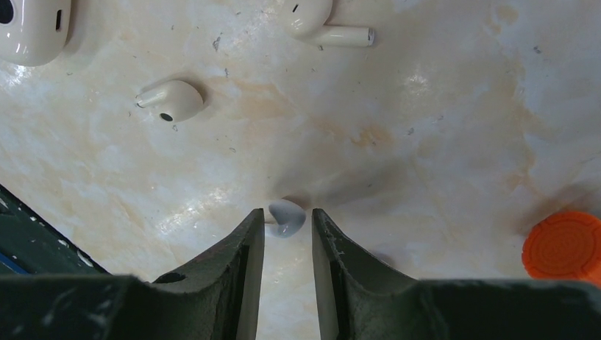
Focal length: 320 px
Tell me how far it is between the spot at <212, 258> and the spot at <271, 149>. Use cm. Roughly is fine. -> 7 centimeters
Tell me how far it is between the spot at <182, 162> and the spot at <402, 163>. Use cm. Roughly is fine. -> 10 centimeters
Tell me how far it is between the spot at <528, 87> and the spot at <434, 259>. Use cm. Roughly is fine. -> 9 centimeters
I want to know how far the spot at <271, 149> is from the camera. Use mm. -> 144 millimeters
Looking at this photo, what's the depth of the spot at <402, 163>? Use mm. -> 135 millimeters
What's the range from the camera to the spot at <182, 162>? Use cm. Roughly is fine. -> 16 centimeters
